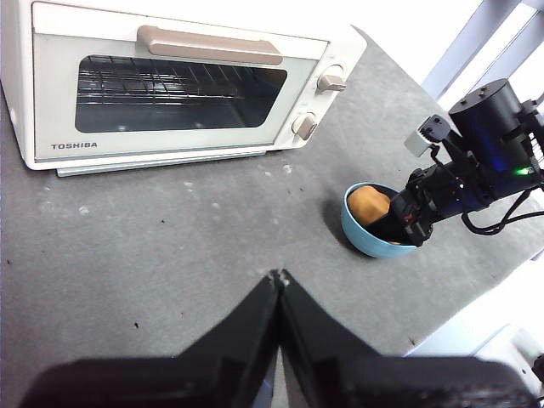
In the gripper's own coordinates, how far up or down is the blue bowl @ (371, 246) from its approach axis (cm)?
down 15.1
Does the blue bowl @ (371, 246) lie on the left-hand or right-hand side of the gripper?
right
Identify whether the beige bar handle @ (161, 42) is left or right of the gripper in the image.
left
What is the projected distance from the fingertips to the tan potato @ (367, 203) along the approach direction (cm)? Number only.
37.7
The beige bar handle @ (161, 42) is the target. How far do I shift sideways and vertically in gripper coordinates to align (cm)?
left 9.3, up 8.4
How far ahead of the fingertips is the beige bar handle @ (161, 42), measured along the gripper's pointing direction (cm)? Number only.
22.8
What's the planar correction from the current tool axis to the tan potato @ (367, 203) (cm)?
right 11.8, down 10.8
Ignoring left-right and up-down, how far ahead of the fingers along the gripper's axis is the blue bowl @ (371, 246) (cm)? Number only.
33.7
